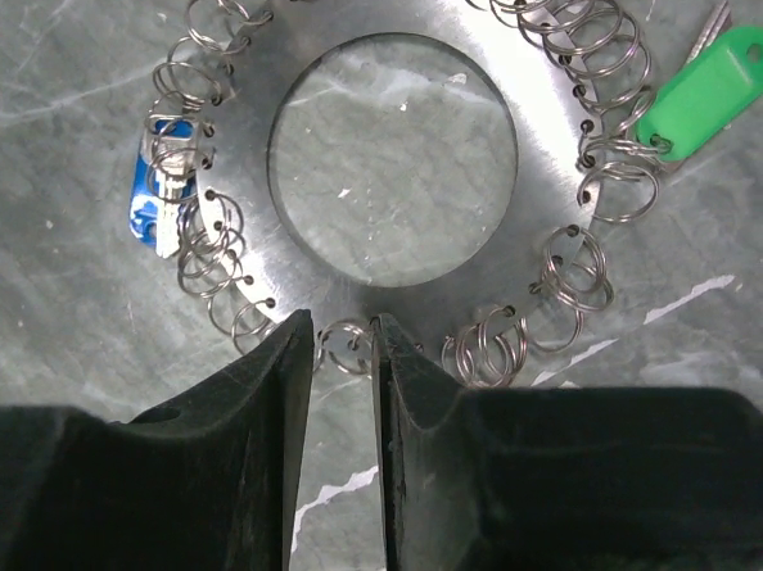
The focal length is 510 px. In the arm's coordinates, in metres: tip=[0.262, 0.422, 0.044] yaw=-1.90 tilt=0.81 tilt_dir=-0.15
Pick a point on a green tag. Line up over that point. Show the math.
Green tag: at (709, 93)
Spot straight below the gripper: (370, 298)
Error right in the image ≈ 0.106 m
Error up in the image ≈ 0.068 m
Image right, in the arm's axes = (cos(yaw), sin(yaw)) = (cos(-1.90), sin(-1.90)) = (-0.323, -0.946)
Image up, in the arm's axes = (-sin(yaw), cos(yaw)) = (0.946, -0.323)
Move = error right × image right + error up × image up = 0.106 × (-0.323, -0.946) + 0.068 × (0.946, -0.323) = (0.030, -0.122) m
Goal = tip + move = (0.262, 0.422) + (0.030, -0.122) = (0.292, 0.300) m
Distance to move = √(0.030² + (-0.122)²) = 0.126 m
Lined up already (within 0.02 m)? 0.126 ≥ 0.02, so no
